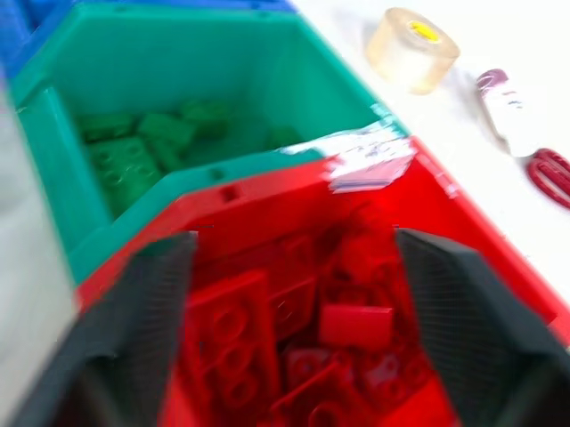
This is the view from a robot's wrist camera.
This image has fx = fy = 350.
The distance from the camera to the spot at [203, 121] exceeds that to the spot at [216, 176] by 96 millimeters.
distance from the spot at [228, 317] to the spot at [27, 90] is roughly 140 millimeters
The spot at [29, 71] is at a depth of 164 millimeters.
